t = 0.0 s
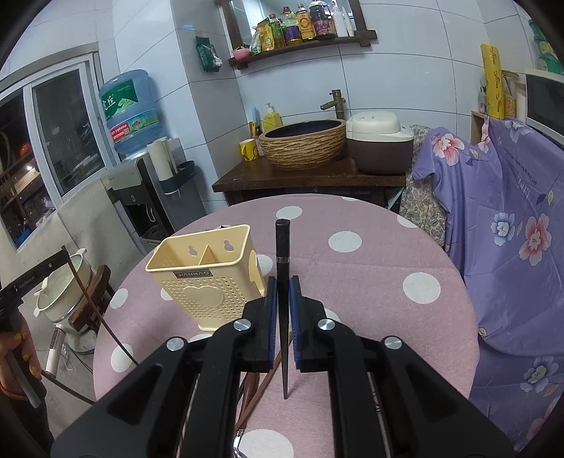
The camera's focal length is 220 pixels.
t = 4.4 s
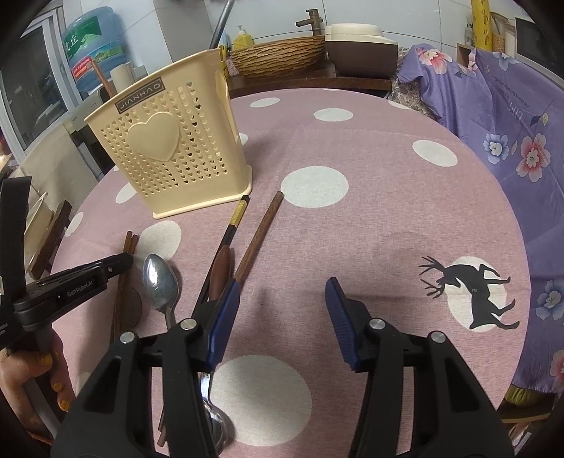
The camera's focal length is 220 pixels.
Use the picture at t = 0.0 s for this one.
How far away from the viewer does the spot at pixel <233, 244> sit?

11.6 in

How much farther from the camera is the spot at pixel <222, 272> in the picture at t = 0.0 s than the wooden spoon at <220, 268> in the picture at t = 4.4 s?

2.6 in

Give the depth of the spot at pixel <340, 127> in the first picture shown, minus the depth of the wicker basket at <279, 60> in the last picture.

6.7 in

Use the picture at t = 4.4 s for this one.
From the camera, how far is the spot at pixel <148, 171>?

7.5 in

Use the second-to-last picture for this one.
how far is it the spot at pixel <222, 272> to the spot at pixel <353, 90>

42.1 in

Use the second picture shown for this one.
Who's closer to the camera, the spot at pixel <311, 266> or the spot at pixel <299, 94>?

the spot at pixel <311, 266>

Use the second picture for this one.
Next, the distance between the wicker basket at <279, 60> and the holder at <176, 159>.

24.8 in

